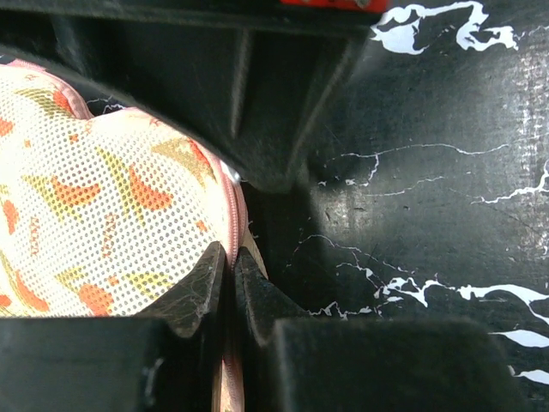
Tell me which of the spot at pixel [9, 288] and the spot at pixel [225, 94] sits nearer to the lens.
The spot at pixel [225, 94], it seems.
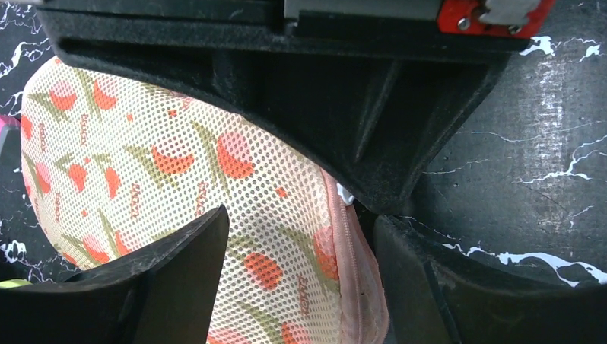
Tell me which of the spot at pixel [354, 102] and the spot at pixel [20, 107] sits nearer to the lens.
The spot at pixel [354, 102], it seems.
